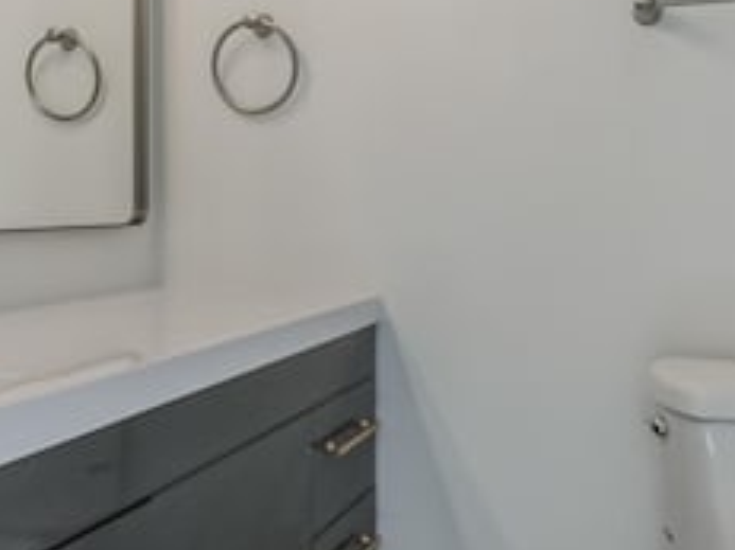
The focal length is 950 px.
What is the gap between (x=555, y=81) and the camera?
5.50ft

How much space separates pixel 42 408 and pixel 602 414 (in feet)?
3.53

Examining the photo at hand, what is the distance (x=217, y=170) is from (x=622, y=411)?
902 millimetres

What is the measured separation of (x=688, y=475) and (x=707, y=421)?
0.09m

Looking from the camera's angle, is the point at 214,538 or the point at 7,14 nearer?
the point at 214,538

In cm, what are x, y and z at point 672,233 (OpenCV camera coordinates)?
(52, -7, 163)

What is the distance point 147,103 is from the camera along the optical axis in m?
1.90

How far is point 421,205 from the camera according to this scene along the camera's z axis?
177 cm

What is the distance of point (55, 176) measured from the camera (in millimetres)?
1665

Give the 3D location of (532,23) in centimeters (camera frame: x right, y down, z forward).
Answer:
(30, -45, 169)

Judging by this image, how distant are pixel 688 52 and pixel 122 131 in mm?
1053

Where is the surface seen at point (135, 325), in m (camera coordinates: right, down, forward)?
(-0.33, 0.07, 1.35)

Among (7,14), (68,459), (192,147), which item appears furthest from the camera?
(192,147)

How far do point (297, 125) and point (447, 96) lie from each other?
0.30m

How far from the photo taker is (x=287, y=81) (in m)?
1.84

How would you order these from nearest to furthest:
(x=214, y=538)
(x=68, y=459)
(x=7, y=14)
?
(x=68, y=459)
(x=214, y=538)
(x=7, y=14)

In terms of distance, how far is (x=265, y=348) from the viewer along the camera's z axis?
1334 millimetres

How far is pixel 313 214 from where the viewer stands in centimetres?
184

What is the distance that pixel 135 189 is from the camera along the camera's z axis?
73.2 inches

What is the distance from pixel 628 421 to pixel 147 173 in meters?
1.03

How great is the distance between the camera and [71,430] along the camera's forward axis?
0.94m

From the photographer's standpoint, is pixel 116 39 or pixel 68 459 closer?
pixel 68 459
